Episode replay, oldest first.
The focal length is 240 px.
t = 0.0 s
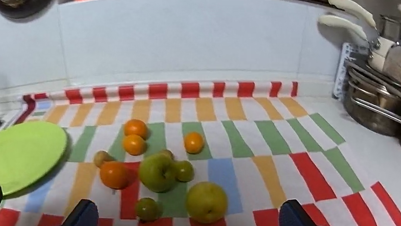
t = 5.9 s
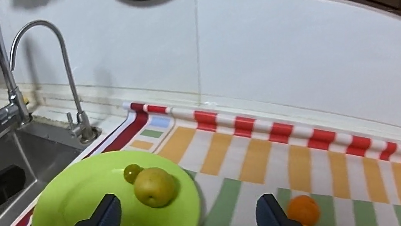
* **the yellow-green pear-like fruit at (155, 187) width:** 5.4 centimetres
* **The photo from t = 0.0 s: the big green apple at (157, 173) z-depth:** 29.1 centimetres
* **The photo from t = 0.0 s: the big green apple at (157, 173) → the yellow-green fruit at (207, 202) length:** 7.6 centimetres
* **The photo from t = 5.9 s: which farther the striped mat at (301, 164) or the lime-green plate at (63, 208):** the striped mat
